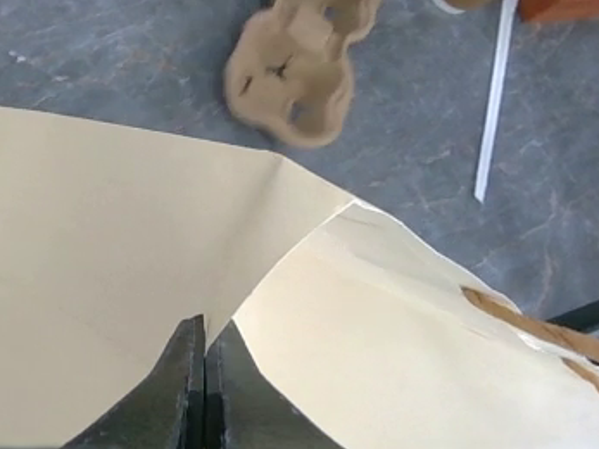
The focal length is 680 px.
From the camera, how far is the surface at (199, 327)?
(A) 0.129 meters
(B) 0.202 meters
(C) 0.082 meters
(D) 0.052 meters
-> A
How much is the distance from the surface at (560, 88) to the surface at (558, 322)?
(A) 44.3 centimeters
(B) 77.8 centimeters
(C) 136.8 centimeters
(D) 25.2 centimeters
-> D
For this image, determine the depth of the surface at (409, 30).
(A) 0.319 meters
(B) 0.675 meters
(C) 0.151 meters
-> B
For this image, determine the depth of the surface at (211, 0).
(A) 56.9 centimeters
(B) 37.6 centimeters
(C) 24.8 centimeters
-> A
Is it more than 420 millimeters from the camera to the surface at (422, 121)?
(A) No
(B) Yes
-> B
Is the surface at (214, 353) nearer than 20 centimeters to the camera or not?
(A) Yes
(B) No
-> A
